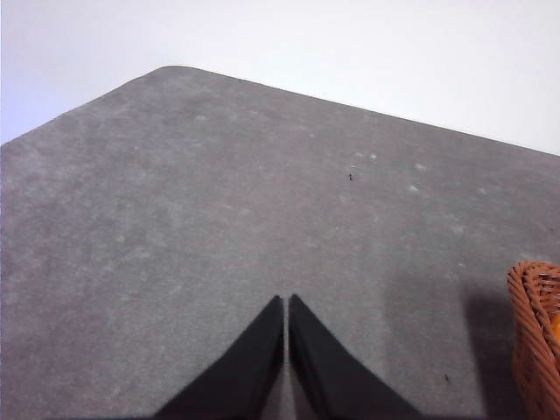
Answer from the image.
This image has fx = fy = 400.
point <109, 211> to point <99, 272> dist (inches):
3
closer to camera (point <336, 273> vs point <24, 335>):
point <24, 335>
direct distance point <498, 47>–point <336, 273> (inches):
21
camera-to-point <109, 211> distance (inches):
13
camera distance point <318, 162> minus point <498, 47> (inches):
-5
